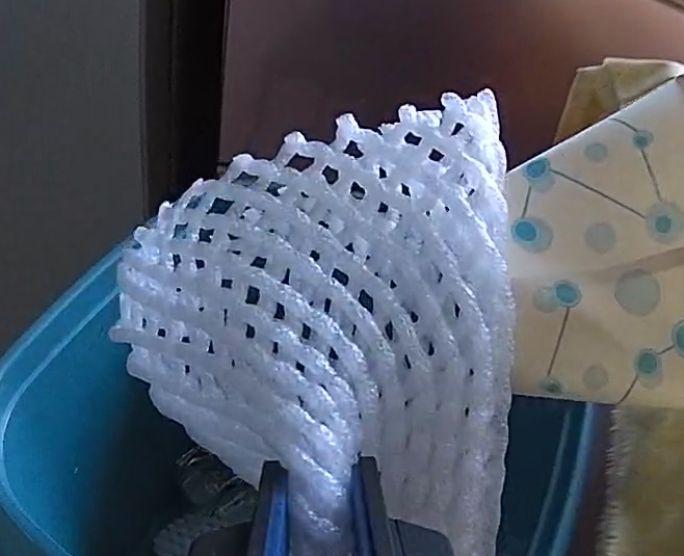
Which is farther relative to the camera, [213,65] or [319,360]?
[213,65]

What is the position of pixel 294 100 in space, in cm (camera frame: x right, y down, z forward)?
(-4.5, -17.4, 61.1)

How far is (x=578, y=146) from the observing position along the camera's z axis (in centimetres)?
15.3

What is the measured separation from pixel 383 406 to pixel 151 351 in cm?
5.1

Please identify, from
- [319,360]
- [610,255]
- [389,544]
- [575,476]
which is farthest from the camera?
[575,476]

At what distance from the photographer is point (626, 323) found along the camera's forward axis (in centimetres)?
14.0

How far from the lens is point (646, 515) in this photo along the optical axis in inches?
6.18

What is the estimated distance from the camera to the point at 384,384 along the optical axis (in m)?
0.12

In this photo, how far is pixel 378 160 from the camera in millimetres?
142

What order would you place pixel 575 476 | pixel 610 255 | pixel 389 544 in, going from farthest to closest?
pixel 575 476, pixel 610 255, pixel 389 544

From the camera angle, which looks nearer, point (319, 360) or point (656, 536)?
point (319, 360)

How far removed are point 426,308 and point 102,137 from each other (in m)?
0.50

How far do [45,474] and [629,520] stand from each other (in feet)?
0.66

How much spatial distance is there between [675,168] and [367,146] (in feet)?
0.24

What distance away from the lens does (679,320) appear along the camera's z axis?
13.5cm

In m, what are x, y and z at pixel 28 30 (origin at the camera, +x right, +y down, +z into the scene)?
(-0.266, -0.218, 0.477)

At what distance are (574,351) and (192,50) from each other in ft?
1.78

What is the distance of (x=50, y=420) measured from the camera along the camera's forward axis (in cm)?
21.3

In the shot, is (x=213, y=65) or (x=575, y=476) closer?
(x=575, y=476)

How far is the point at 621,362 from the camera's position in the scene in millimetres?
142

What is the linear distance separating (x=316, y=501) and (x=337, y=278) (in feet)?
0.15

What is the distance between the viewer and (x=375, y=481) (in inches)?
4.21

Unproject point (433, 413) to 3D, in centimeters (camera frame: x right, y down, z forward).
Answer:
(1.9, 2.7, 12.7)
